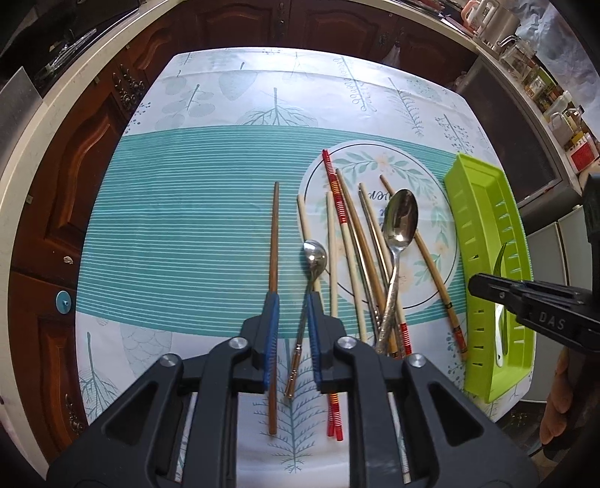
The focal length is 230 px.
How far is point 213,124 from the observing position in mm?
250

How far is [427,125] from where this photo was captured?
30.1cm

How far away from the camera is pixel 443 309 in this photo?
0.666 feet

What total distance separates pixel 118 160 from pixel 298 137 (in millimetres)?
233

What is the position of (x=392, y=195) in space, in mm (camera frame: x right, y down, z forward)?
(109, -45, 239)

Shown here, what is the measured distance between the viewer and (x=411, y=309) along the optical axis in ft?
0.659

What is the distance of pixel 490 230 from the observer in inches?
9.59

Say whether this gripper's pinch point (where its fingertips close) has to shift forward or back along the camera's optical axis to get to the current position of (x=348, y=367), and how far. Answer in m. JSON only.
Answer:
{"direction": "back", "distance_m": 0.062}

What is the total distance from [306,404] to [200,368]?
14.6 centimetres

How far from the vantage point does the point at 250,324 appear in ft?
0.304

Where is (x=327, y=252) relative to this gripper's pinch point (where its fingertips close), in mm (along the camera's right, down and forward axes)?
(31, -20, 82)

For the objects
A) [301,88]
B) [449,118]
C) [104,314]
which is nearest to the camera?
[104,314]

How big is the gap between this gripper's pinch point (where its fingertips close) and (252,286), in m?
0.073

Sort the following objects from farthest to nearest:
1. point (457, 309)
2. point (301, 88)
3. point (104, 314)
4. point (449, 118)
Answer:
point (449, 118) → point (301, 88) → point (457, 309) → point (104, 314)

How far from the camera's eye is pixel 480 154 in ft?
1.004

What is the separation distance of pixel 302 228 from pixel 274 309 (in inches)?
4.74

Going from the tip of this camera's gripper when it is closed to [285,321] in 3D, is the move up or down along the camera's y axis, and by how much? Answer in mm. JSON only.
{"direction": "down", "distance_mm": 38}

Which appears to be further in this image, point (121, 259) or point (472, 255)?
point (472, 255)

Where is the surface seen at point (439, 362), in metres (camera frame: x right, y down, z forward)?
(0.156, 0.136, 0.183)

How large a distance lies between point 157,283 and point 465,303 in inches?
13.03

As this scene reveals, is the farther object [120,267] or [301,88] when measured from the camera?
[301,88]

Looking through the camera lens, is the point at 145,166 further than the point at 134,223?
Yes

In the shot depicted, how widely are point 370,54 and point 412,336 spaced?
89.2cm

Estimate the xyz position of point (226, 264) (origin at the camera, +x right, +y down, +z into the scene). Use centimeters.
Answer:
(-6.0, 2.5, 19.8)

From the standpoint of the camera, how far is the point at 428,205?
244 mm

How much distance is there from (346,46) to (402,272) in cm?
81.0

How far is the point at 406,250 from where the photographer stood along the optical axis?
0.725 feet
